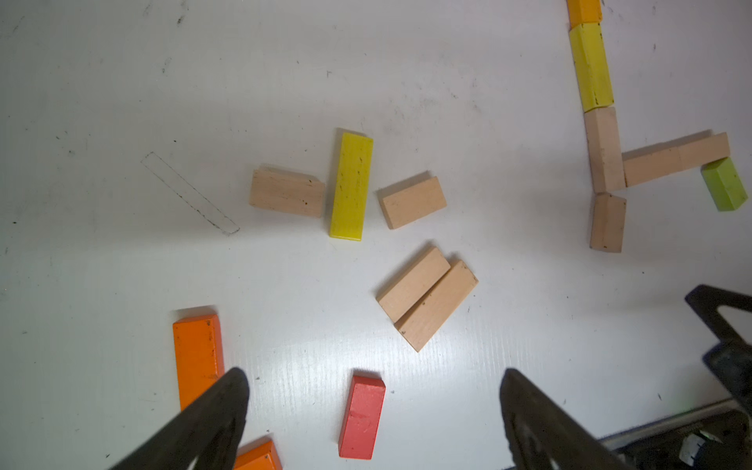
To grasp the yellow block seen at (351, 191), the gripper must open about 27 millimetres.
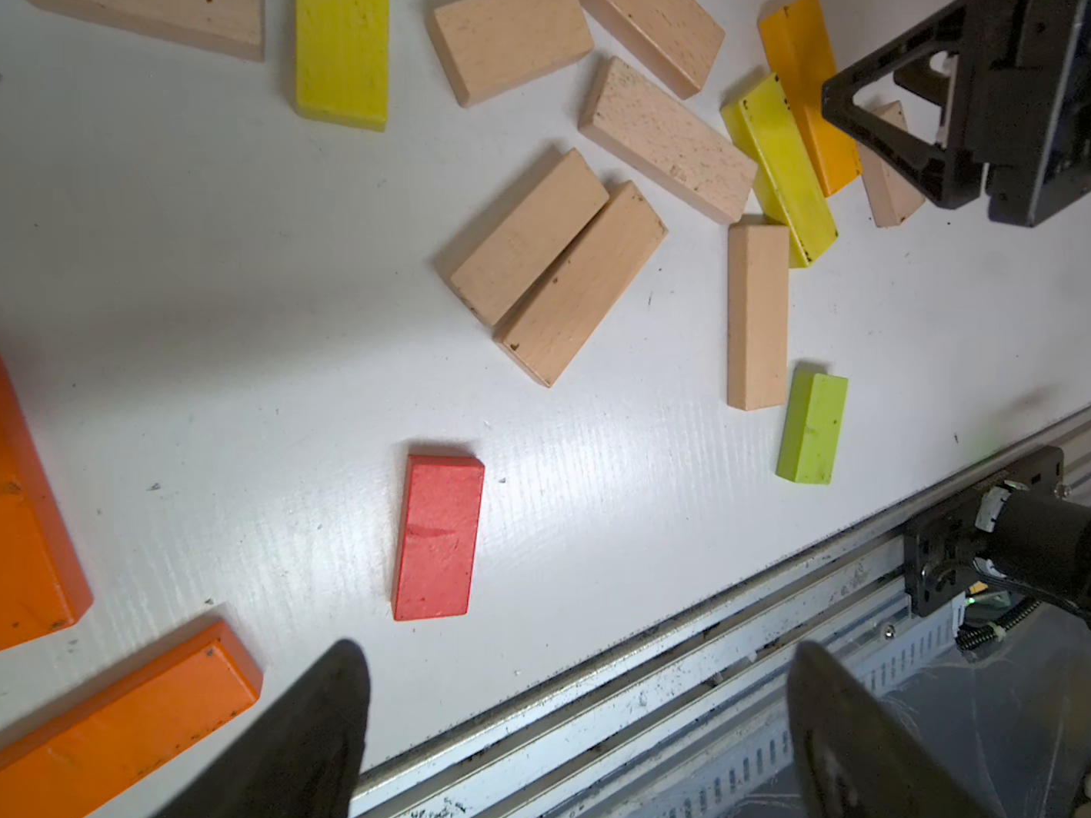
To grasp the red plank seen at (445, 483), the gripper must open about 28 millimetres.
